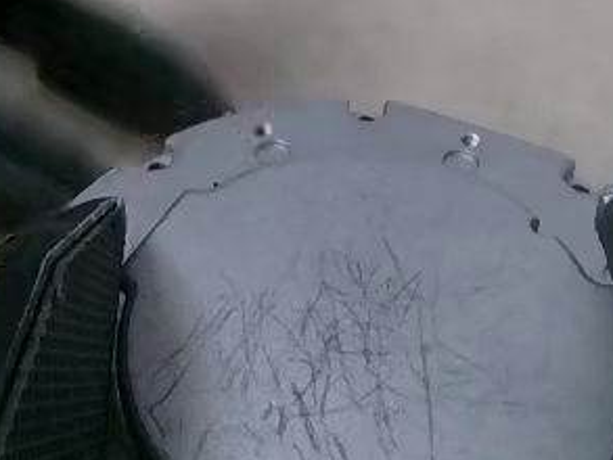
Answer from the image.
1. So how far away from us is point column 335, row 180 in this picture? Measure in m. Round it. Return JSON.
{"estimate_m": 0.11}
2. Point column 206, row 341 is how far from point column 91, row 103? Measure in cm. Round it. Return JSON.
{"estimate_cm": 9}
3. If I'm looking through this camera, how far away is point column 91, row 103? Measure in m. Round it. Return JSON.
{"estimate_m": 0.17}
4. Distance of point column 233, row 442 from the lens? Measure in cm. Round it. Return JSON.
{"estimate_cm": 8}
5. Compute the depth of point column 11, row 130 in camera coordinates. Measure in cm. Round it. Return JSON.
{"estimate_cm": 13}
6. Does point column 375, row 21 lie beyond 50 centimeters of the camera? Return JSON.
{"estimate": false}
